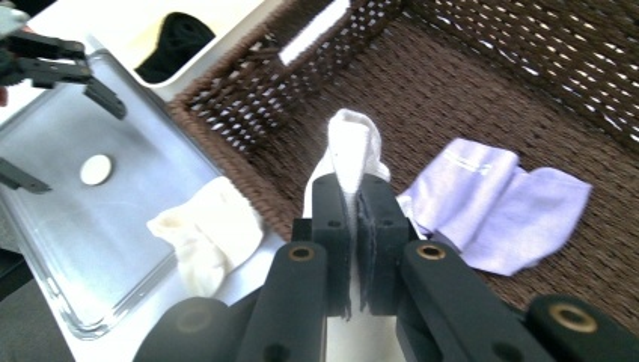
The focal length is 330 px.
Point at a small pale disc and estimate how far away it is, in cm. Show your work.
Pixel: (97, 169)
Edge pixels: (84, 182), (107, 158)
Size in pixels = √((107 − 84)² + (182 − 158)²) = 33 px
Real size ≈ 3.4 cm
Distance from the camera = focal length × real size / size in pixels = 330 × 3.4 / 33 = 34.0 cm
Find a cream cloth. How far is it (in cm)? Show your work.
Pixel: (211, 230)
Edge pixels: (190, 201), (233, 268)
Size in pixels = √((233 − 190)² + (268 − 201)²) = 80 px
Real size ≈ 7.7 cm
Distance from the camera = focal length × real size / size in pixels = 330 × 7.7 / 80 = 31.8 cm
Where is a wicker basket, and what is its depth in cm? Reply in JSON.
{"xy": [508, 74], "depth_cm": 31.5}
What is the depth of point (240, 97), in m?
0.256
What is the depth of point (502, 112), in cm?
30.4
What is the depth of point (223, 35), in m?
0.298
